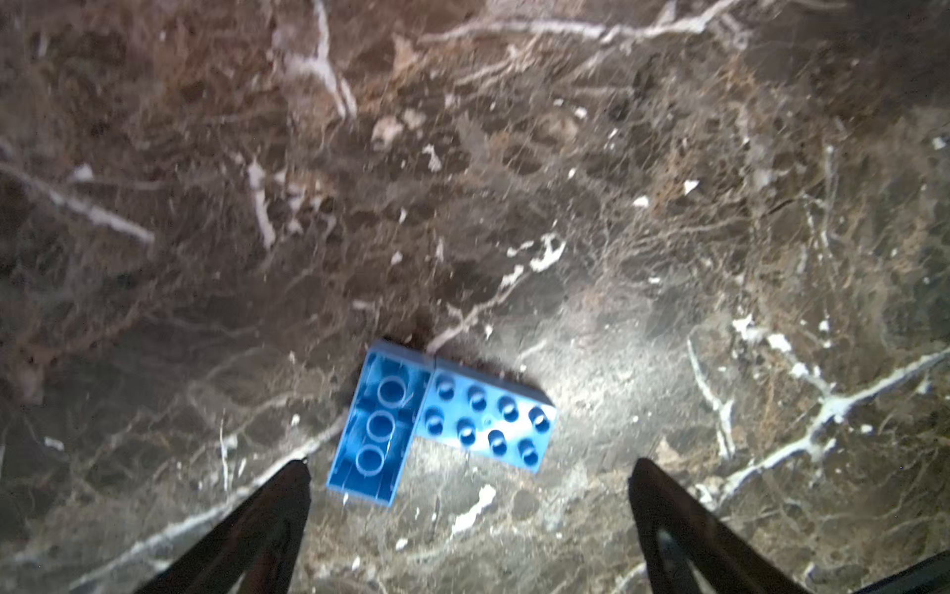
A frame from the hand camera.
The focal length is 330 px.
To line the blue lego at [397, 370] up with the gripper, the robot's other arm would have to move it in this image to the right.
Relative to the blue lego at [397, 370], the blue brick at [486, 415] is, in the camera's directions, 4 centimetres to the right, 2 centimetres down and 0 centimetres forward.
